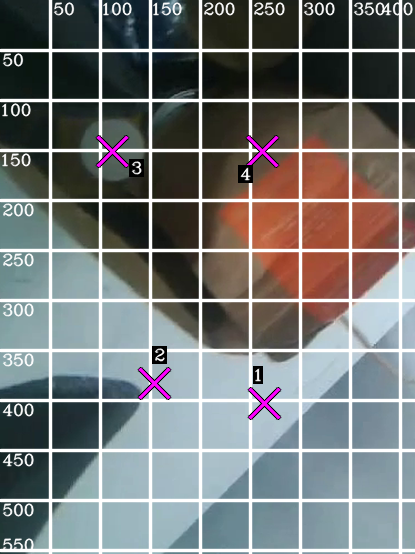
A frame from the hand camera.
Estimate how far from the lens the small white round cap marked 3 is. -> 0.30 m
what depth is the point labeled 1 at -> 0.63 m
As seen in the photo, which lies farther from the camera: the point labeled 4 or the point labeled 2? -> the point labeled 2
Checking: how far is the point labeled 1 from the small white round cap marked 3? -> 0.41 m
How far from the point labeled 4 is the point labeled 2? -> 0.35 m
